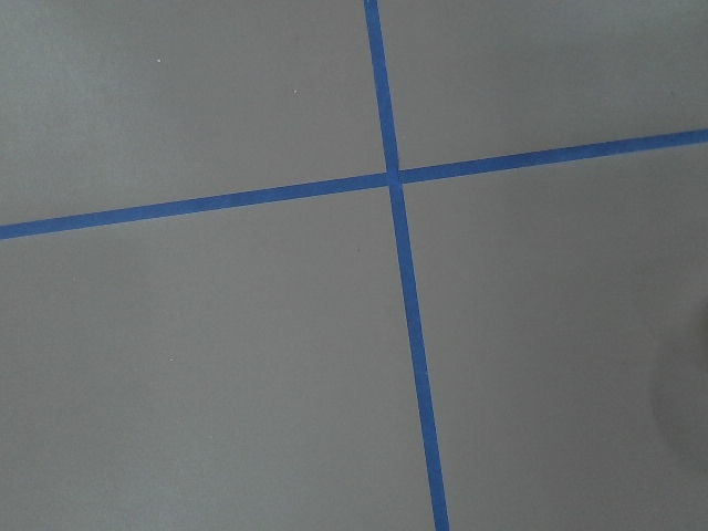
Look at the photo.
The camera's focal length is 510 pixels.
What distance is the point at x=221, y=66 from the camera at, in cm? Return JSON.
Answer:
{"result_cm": 37.7}
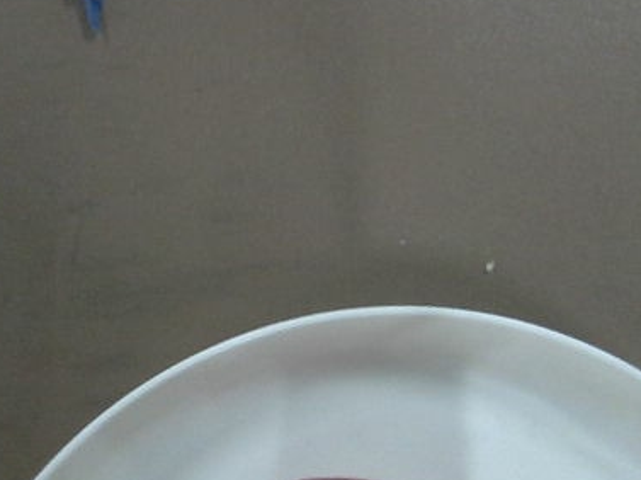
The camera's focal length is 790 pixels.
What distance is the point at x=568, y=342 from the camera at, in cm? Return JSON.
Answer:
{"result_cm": 16.1}
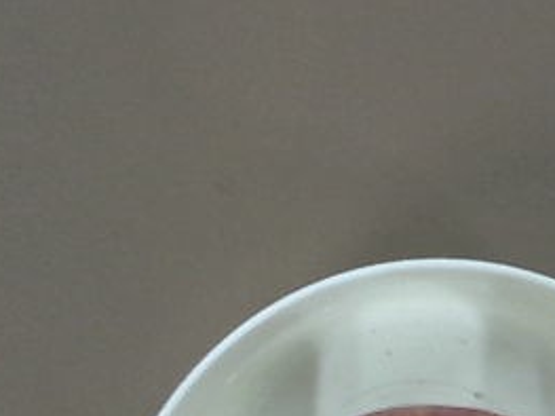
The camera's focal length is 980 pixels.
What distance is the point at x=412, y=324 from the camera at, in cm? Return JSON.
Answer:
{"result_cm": 20.7}
